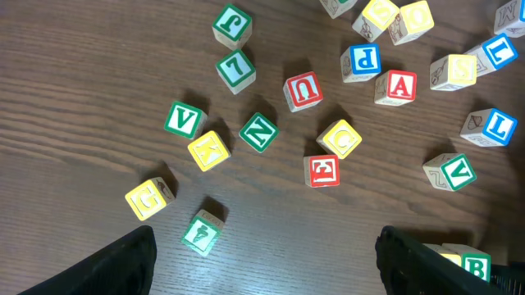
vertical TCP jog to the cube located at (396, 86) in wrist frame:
1.0 cm up.
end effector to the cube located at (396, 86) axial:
19.7 cm.
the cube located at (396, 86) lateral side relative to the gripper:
Right.
